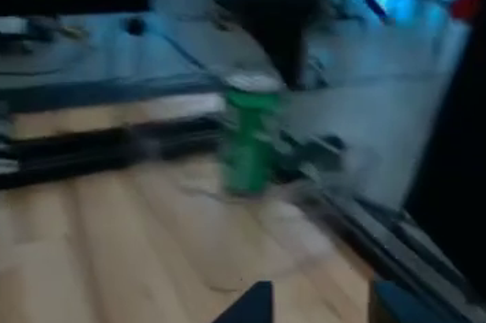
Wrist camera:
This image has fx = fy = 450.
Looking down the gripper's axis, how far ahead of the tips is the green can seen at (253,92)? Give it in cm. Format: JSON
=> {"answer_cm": 35.8}
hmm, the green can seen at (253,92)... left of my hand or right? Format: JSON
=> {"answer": "left"}
